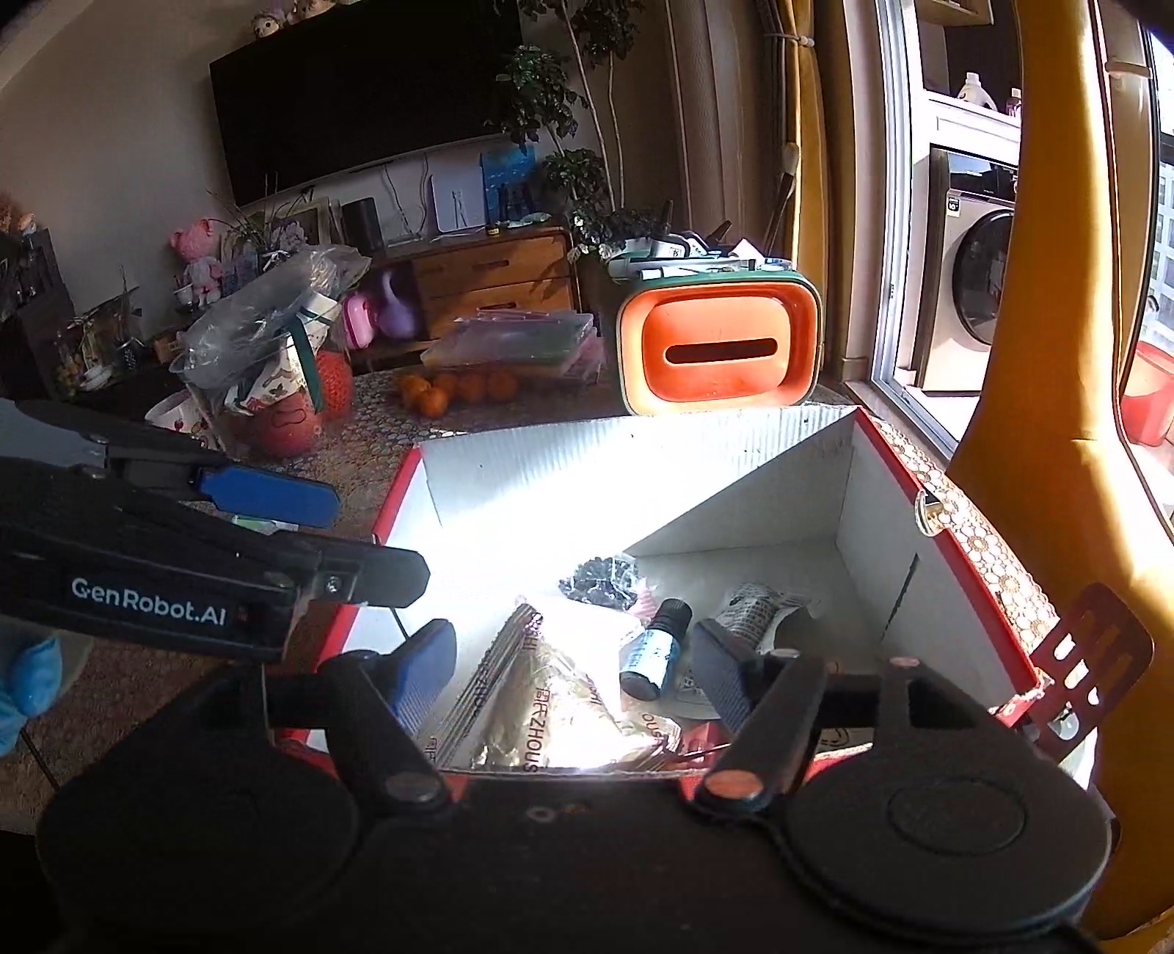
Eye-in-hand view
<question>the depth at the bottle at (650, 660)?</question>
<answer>It's roughly 27.8 centimeters from the lens.</answer>
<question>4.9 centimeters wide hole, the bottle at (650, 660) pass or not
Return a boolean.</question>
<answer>True</answer>
